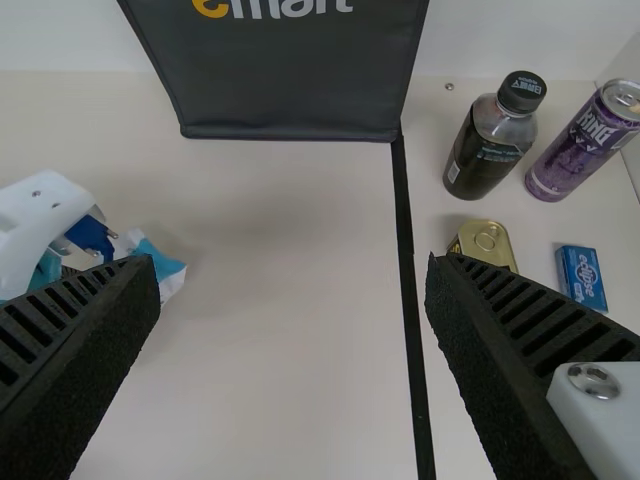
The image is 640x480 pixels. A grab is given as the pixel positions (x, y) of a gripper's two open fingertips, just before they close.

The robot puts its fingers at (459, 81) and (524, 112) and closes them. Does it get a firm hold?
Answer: No

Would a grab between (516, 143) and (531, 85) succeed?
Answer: Yes

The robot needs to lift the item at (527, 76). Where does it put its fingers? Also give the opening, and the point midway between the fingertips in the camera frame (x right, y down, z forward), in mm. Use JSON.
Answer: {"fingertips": [[475, 96], [541, 129]], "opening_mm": 73, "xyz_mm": [189, -128, 395]}

